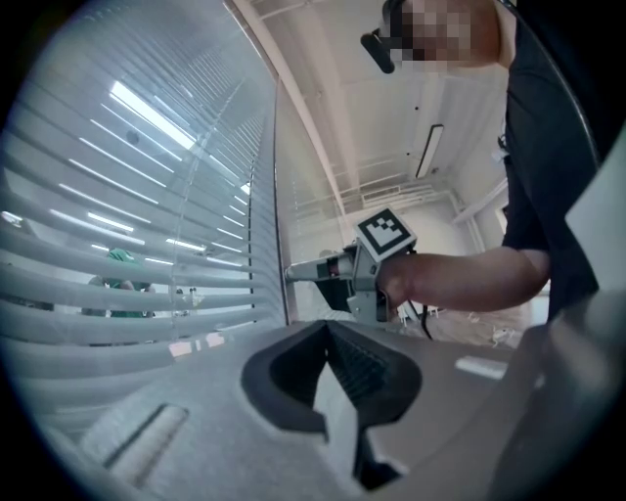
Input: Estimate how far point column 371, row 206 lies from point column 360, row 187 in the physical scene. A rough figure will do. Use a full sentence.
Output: The estimated distance from point column 371, row 206 to point column 360, row 187 is 0.6 m.
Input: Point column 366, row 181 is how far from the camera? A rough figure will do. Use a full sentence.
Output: Point column 366, row 181 is at a depth of 3.4 m.
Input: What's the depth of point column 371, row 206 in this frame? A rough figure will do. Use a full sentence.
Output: The estimated depth of point column 371, row 206 from the camera is 3.4 m.
